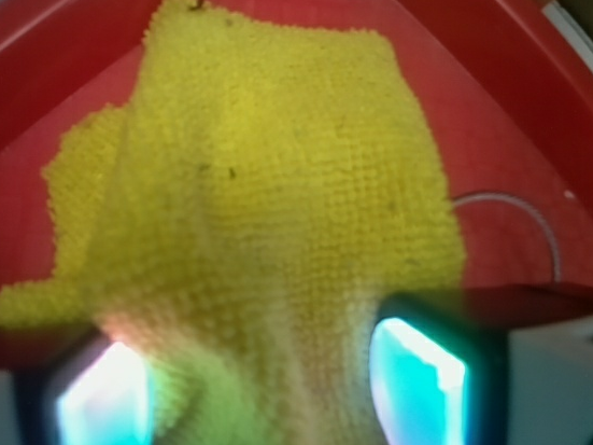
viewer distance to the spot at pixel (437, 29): 95 millimeters
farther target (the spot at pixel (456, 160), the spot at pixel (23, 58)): The spot at pixel (456, 160)
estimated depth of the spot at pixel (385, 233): 73 millimeters
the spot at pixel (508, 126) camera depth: 97 millimeters
